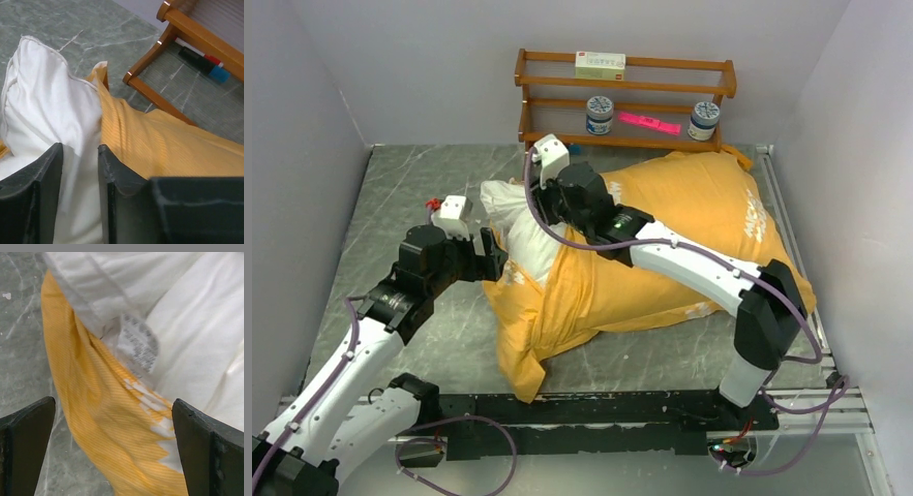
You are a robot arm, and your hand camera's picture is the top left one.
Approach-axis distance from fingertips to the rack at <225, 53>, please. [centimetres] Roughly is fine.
Roughly 17 cm

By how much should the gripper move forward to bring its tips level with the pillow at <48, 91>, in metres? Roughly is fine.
Roughly 0.05 m

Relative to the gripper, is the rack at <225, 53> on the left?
No

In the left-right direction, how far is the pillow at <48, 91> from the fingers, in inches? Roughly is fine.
Left: 1 in

